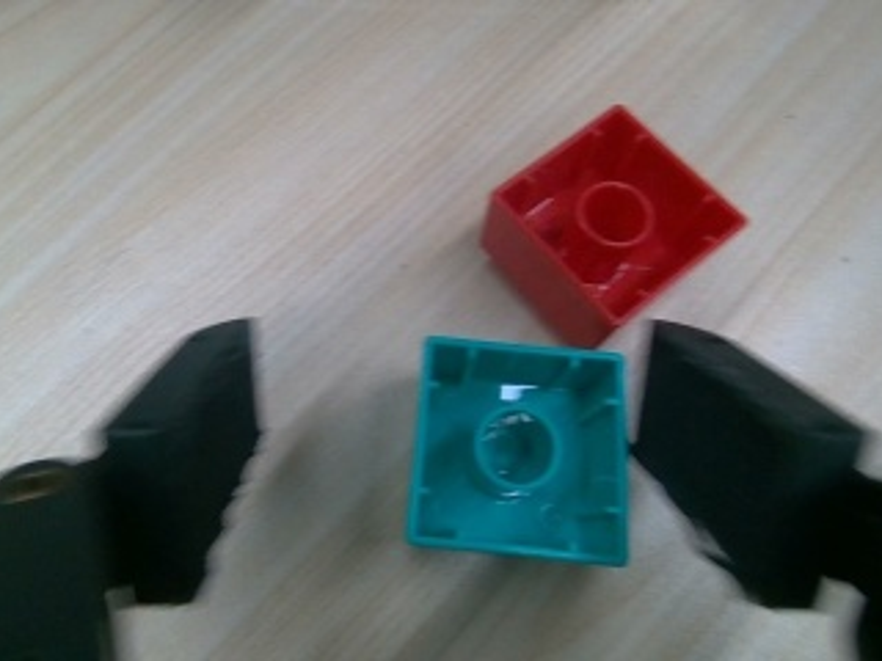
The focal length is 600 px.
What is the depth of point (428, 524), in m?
0.093
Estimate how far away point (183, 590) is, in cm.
6.7
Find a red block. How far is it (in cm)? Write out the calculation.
Location: (604, 218)
Edges: (520, 288), (678, 160)
Size in pixels = sqrt((678 - 520)^2 + (288 - 160)^2) = 203 px
True size ≈ 3.6 cm
Depth = focal length * true size / size in pixels = 600 * 3.6 / 203 = 10.6 cm
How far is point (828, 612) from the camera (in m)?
0.099
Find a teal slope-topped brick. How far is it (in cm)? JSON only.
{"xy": [519, 455], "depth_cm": 9.9}
